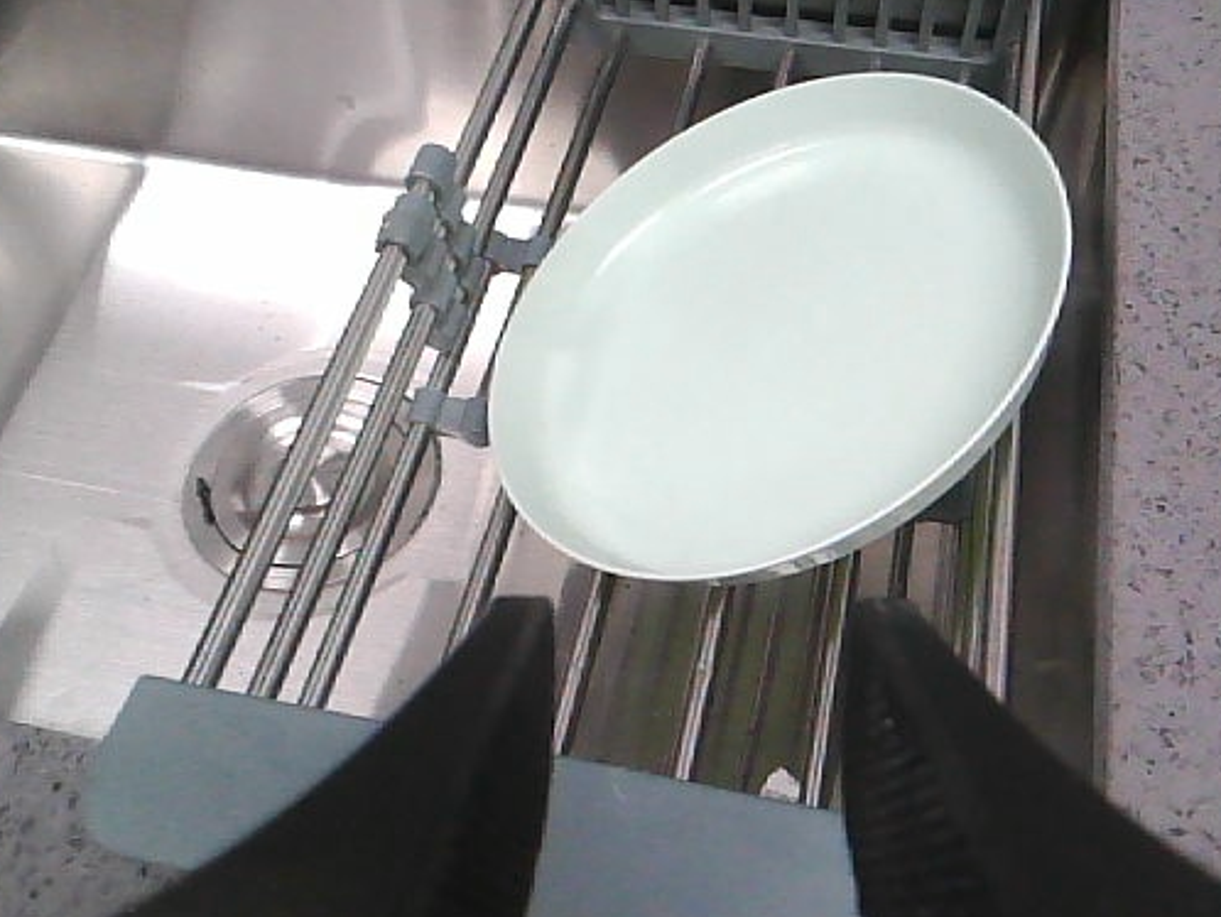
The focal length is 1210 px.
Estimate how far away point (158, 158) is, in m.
0.614
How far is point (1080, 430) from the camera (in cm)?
29.9
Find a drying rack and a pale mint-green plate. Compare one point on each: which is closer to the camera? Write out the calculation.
Drying rack: pixel (734, 844), depth: about 23.2 cm
Pale mint-green plate: pixel (783, 324), depth: about 36.2 cm
Compare the depths: 23.2 < 36.2
Closer: drying rack
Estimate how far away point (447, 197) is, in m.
0.366
